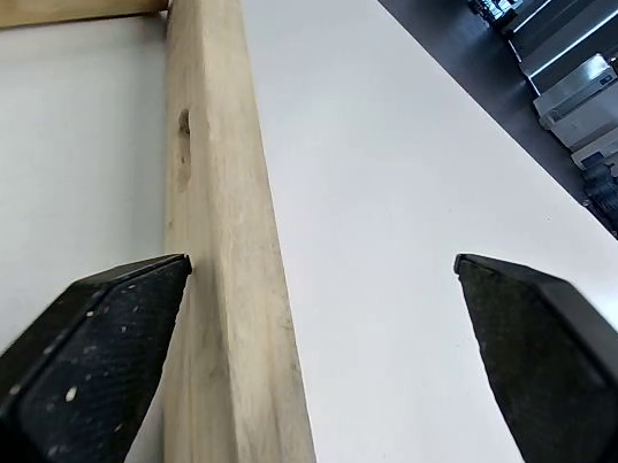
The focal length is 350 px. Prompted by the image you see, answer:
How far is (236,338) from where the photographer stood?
0.08 metres

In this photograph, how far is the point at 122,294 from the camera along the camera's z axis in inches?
2.77

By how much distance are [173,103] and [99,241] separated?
0.06 m

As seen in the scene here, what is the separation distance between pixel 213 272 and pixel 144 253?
41 mm

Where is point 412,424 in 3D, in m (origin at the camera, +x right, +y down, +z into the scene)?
(0.043, 0.081, 0.142)

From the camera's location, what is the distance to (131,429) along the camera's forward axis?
2.77 inches

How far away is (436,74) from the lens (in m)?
0.42

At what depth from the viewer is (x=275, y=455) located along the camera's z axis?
69mm

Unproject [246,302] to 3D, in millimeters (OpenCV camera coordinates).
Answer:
(-15, 17, 83)

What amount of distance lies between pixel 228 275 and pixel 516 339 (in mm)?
64

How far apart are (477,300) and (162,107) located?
0.14 meters

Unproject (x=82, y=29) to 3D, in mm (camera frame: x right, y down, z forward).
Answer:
(-89, -79, 144)

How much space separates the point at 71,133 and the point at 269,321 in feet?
0.31

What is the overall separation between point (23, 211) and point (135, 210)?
2.8cm

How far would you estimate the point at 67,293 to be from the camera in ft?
0.22

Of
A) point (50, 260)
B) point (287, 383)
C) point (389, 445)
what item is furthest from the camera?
point (389, 445)

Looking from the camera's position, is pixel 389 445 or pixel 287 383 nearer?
pixel 287 383

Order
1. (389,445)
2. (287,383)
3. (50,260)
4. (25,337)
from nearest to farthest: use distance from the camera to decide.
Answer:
(25,337)
(287,383)
(50,260)
(389,445)

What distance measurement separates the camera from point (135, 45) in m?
0.16

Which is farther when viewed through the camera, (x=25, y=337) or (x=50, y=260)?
(x=50, y=260)

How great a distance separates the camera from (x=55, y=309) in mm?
63

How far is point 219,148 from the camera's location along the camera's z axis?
10.2 centimetres

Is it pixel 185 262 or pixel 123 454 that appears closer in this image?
pixel 123 454
